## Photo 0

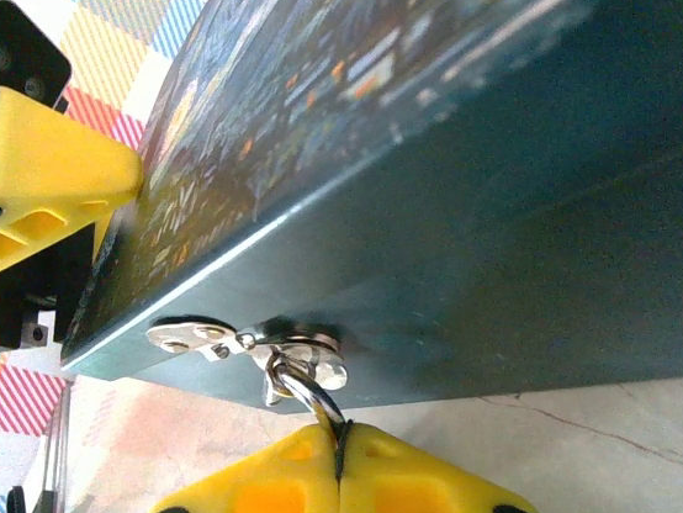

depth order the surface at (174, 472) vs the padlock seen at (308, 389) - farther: The surface at (174, 472)
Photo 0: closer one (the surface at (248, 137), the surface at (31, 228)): The surface at (248, 137)
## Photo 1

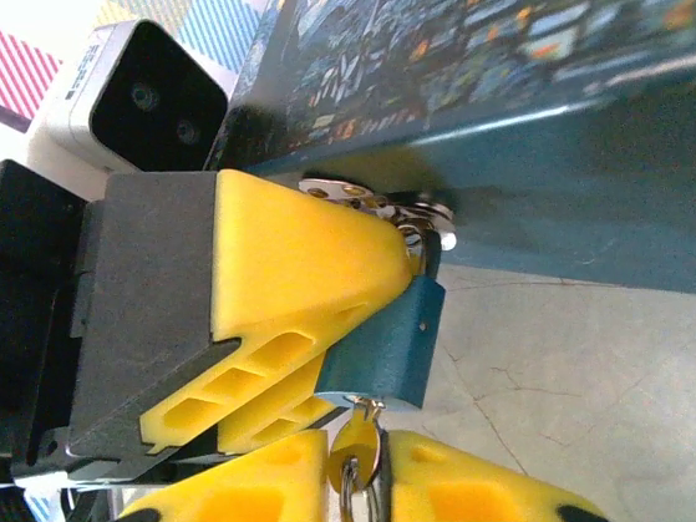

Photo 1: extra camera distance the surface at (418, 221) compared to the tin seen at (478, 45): 3.3 cm
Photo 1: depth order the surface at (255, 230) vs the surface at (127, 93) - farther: The surface at (127, 93)
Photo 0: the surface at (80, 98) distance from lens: 57.7 cm
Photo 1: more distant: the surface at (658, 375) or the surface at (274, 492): The surface at (658, 375)
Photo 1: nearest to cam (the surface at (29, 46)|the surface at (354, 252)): The surface at (354, 252)
